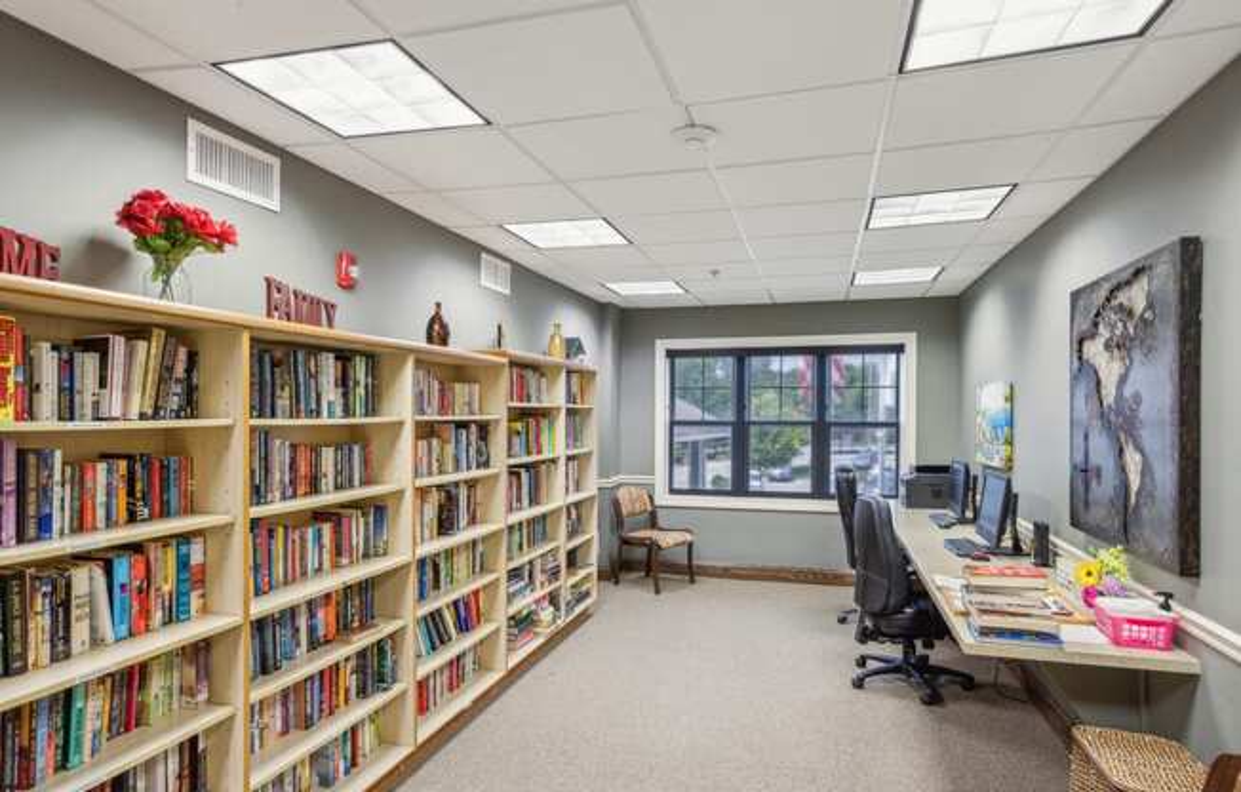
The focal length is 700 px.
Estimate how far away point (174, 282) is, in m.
2.186
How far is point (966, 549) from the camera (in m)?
3.823
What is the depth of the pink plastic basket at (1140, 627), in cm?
227.1
